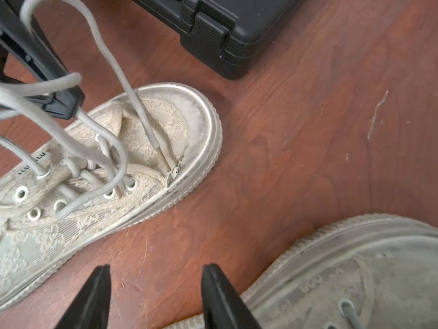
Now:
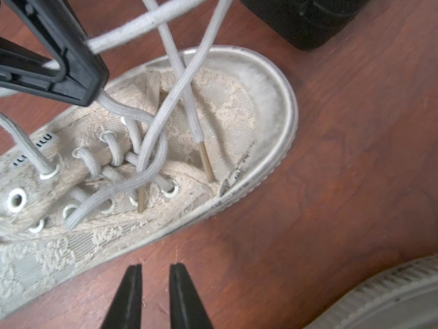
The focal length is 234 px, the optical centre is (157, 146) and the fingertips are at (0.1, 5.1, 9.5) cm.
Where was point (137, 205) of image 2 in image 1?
[108, 198]
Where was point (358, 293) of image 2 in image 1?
[282, 255]
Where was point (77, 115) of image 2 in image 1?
[64, 136]
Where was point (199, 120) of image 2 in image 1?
[154, 135]
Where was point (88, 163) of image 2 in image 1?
[70, 166]
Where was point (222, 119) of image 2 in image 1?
[168, 133]
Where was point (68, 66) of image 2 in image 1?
[54, 92]
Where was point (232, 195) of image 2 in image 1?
[176, 185]
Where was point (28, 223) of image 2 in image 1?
[29, 207]
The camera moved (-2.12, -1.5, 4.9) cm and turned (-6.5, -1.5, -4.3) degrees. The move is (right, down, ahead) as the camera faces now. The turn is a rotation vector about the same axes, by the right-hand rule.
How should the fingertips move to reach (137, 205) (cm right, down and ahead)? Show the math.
In image 1: (108, 198)
Lens distortion: small
With the camera's turn undone = (108, 198) rotated by (6.5, 1.5, 4.3) degrees = (112, 167)
Disparity in y = 167 − 205 = -38 px
Pixels from centre = 167 − 146 = 21 px
Depth = (focal length × move down − pixels from centre × move ahead) / disparity = (234 × (-1.5) − 21 × 4.9) / (-38) = (-351 − 102.9) / (-38) = -453.9 / (-38) = 11.9 cm
Right of the camera ≈ -1.0 cm
Down from the camera ≈ 2.8 cm
From the fingertips = (right, down, depth) − fingertips = (-1.0, 2.8, 11.9) − (0.1, 5.1, 9.5) = (-1.1, -2.3, 2.4) cm
Between the fingers? no
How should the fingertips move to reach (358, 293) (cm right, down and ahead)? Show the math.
In image 1: (282, 255)
Lens distortion: small
With the camera's turn undone = (282, 255) rotated by (6.5, 1.5, 4.3) degrees = (277, 234)
Disparity in x = 277 − 358 = -81 px
Pixels from centre = 277 − 157 = 120 px
Depth = (focal length × move right − pixels from centre × move ahead) / disparity = (234 × (-2.12) − 120 × 4.9) / (-81) = (-496.08 − 588) / (-81) = -1084.08 / (-81) = 13.4 cm
Right of the camera ≈ 11.6 cm
Down from the camera ≈ 7.9 cm
From the fingertips = (right, down, depth) − fingertips = (11.6, 7.9, 13.4) − (0.1, 5.1, 9.5) = (11.5, 2.8, 3.9) cm
Between the fingers? no
